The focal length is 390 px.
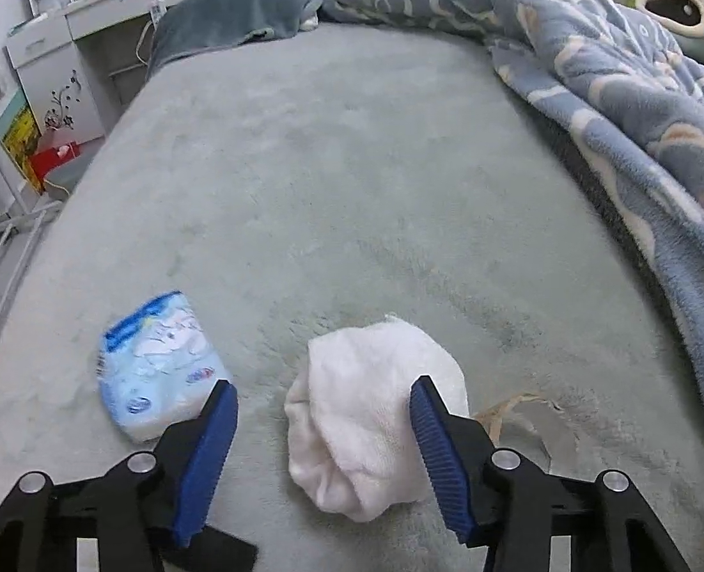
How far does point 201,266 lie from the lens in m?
0.232

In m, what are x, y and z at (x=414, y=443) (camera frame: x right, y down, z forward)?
(0.020, 0.049, 0.116)

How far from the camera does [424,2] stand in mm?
632

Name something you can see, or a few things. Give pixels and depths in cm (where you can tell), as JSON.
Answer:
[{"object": "light blue tissue pack", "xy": [161, 370], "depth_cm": 16.2}, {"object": "rumpled blue duvet", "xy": [675, 139]}]

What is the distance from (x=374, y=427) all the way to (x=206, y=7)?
0.947m

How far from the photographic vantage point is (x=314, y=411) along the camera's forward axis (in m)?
0.132

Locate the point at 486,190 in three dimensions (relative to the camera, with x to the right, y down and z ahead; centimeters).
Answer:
(10.2, -7.1, 27.9)

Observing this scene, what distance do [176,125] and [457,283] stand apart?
1.217ft

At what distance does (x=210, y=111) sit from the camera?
0.415 metres

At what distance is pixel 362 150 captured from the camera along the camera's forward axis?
12.71 inches

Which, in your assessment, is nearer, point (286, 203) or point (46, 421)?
point (46, 421)

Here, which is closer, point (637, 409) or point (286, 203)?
point (637, 409)

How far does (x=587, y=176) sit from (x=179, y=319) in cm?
32.0

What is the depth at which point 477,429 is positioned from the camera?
91 mm

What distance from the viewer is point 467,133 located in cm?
34.6

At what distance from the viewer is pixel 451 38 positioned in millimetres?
652

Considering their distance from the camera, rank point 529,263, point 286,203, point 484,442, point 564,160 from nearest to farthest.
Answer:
point 484,442 → point 529,263 → point 286,203 → point 564,160

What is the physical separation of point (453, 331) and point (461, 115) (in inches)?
11.03
